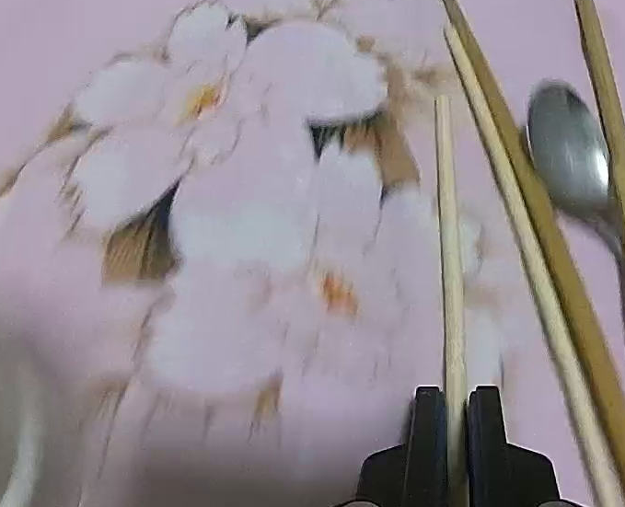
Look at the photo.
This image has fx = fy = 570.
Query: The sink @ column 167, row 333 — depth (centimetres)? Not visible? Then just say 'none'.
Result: none
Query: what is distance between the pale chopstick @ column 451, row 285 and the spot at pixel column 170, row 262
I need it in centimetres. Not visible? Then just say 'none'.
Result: Around 7.1 cm.
